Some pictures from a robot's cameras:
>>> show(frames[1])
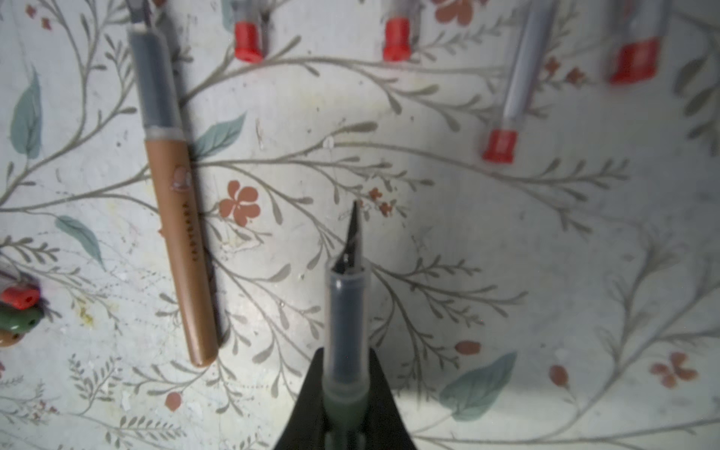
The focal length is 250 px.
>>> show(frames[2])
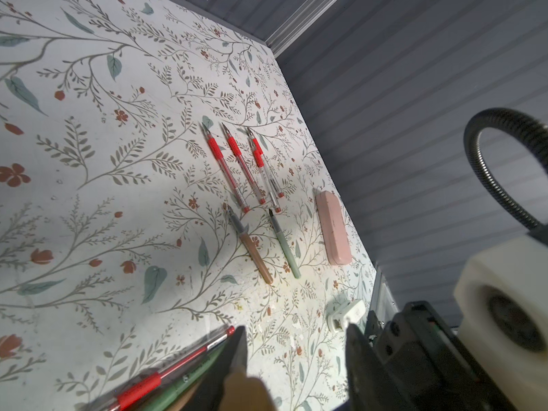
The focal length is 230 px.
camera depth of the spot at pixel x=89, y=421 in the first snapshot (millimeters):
125
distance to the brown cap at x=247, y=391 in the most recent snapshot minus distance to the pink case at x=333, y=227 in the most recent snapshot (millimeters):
-446
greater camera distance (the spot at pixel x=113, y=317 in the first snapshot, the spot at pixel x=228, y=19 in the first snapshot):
spot at pixel x=113, y=317 in the first snapshot
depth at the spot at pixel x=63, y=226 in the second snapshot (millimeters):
198
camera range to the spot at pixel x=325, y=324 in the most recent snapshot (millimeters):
415
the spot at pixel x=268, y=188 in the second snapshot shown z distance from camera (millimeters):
424
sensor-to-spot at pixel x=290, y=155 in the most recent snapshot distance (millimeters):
533
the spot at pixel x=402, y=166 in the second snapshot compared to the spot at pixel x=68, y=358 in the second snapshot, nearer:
spot at pixel x=68, y=358 in the second snapshot
